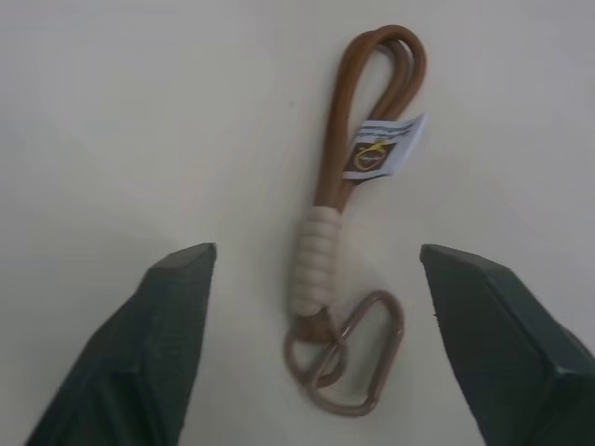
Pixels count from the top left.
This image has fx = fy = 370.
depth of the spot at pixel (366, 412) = 108 mm
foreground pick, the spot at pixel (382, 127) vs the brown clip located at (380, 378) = the brown clip located at (380, 378)
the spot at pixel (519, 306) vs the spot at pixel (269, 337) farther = the spot at pixel (269, 337)
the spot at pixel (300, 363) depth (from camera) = 114 mm
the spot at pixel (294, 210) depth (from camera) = 126 mm
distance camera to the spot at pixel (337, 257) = 119 mm
